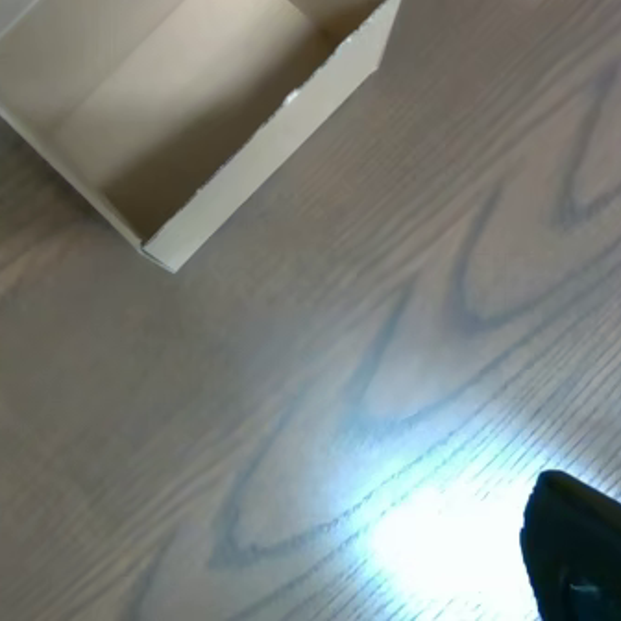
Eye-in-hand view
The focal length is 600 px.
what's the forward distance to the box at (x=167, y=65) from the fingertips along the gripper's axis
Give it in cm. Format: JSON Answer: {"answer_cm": 36.2}
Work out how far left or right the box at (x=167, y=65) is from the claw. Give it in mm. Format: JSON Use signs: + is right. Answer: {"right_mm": -51}
